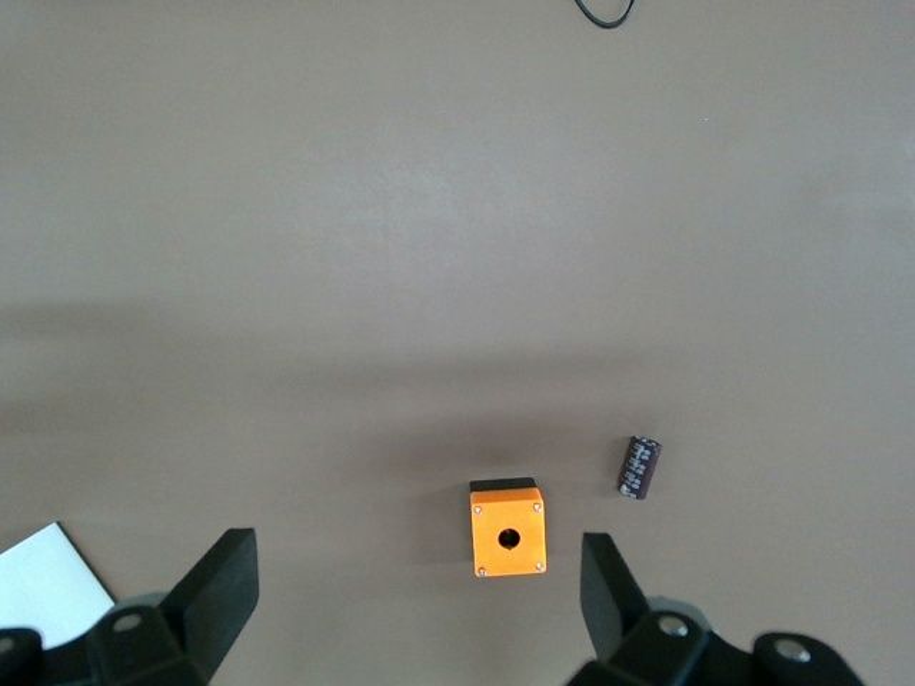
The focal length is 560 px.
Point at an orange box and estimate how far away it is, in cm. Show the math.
Location: (506, 506)
Endpoints: (506, 479), (511, 574)
Size in the image = sqrt((511 - 506)^2 + (574 - 479)^2) = 95 px
Real size: about 9.6 cm
Depth = focal length * real size / size in the image = 560 * 9.6 / 95 = 56.6 cm
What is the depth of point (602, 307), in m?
0.585
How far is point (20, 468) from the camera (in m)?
0.595
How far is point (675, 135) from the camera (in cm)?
56.3
